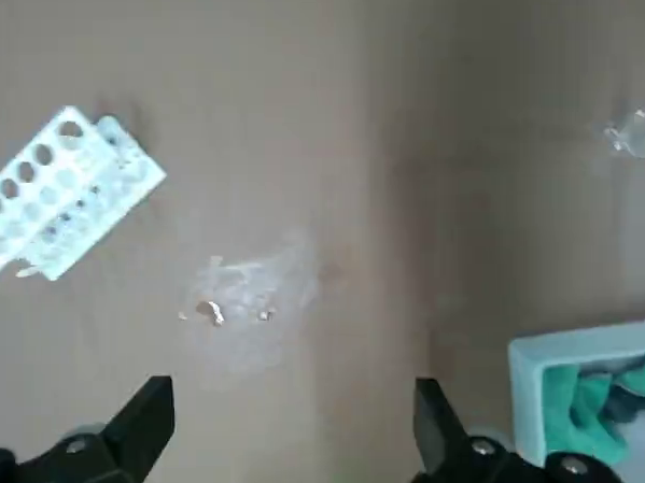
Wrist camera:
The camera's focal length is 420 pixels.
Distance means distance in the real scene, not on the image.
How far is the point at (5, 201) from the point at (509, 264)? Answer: About 61.4 cm, straight-line.
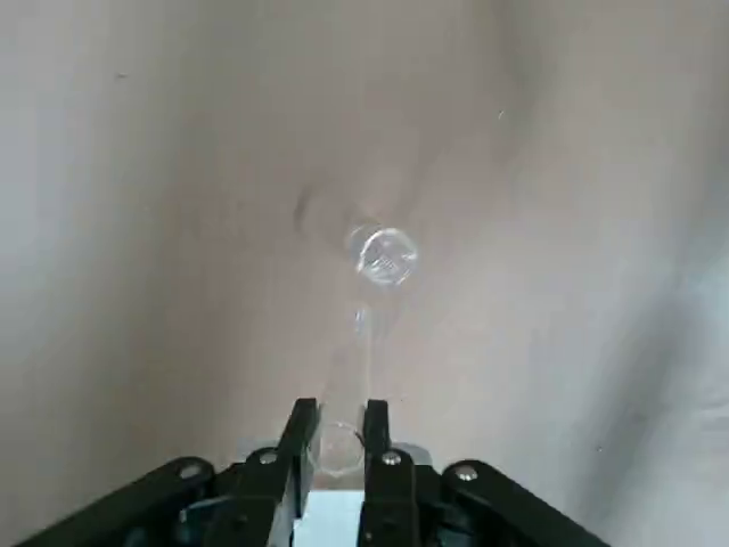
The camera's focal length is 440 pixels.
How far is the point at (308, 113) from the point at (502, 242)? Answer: About 24.1 cm, straight-line.
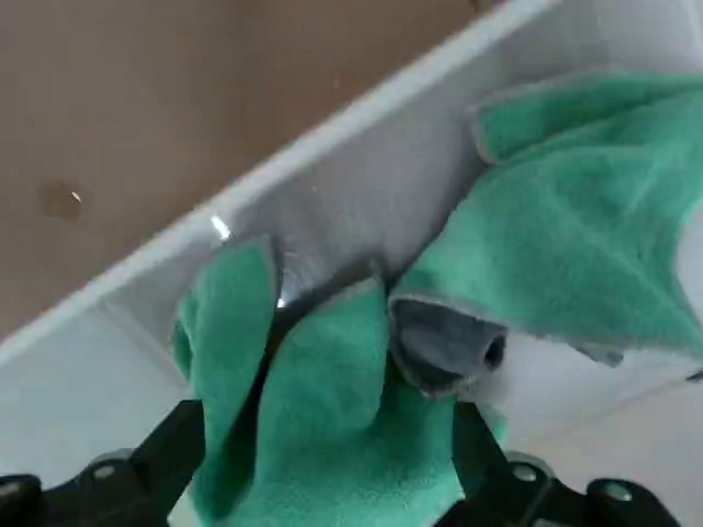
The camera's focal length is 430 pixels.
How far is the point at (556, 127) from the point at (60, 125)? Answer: About 20.5 cm, straight-line.
